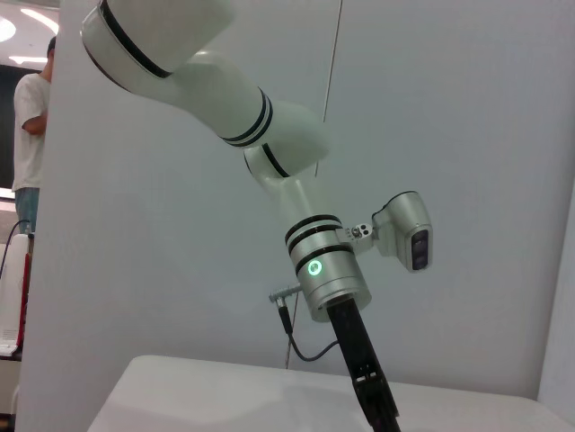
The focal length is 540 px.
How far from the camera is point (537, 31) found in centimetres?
73.4

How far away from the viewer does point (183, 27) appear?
36.3cm

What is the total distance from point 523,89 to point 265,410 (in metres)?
0.532

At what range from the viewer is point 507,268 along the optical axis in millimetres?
760

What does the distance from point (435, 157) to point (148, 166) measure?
1.272ft

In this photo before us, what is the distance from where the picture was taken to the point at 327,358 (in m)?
0.767

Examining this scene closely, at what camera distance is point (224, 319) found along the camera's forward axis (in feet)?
2.481

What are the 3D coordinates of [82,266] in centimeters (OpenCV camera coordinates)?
(-28.7, 6.7, 74.3)

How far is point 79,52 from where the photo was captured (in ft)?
2.354

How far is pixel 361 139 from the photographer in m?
0.735

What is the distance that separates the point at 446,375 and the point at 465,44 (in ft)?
1.487

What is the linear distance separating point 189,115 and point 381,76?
26.2 centimetres

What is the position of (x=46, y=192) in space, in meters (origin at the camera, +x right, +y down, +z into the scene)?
(-0.331, -0.034, 0.734)

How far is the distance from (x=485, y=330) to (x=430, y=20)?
429 mm

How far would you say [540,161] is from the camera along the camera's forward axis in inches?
29.54

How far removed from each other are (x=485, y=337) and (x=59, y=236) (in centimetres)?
60.0

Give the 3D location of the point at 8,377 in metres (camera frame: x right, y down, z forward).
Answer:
(-0.851, 0.477, 1.639)

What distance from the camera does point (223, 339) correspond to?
2.490 feet
